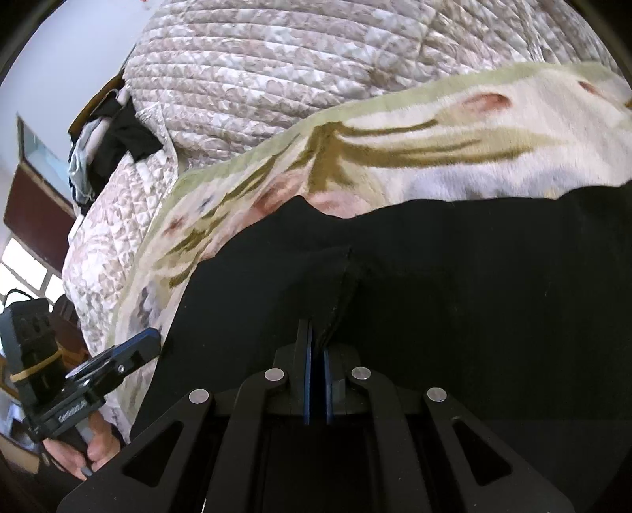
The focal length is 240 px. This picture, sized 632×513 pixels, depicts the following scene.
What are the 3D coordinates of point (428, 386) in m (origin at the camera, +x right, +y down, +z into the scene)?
(0.046, 0.049, 0.081)

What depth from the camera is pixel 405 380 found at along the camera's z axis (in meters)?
0.09

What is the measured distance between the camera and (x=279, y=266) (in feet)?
0.52

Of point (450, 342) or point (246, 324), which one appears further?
point (246, 324)

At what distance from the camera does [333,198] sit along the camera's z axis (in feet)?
0.65

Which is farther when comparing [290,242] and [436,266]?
[290,242]

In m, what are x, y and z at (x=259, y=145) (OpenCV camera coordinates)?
(-0.097, -0.212, 0.388)

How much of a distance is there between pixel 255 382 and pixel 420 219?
0.10 meters

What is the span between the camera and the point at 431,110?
20.0 centimetres

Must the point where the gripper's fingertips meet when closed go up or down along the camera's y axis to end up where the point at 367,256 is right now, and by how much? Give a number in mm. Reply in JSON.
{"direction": "up", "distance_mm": 41}

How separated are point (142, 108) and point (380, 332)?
0.68 meters

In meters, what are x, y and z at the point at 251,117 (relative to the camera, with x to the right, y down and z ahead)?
(-0.115, -0.272, 0.376)

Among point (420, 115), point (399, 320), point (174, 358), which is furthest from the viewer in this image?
point (420, 115)

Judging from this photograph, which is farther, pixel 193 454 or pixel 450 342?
pixel 450 342

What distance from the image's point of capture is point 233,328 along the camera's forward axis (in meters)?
0.15

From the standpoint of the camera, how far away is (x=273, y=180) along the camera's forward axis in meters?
0.25

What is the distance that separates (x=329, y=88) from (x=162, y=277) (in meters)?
0.38

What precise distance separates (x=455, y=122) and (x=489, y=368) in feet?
0.69

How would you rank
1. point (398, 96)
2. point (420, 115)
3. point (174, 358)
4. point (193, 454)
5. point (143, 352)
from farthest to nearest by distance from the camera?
point (398, 96) → point (420, 115) → point (174, 358) → point (143, 352) → point (193, 454)

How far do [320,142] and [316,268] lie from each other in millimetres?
190

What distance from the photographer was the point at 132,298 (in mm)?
317

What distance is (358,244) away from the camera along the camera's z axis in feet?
0.43

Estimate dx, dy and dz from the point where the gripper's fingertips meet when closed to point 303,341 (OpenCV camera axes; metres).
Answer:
(-0.006, -0.005, -0.032)

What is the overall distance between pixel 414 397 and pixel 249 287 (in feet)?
0.41

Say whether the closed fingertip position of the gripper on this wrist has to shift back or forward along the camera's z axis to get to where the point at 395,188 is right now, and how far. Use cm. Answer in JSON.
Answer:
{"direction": "forward", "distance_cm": 3.7}

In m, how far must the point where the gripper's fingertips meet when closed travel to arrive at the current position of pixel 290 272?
0.04

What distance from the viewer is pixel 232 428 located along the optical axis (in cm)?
5.2
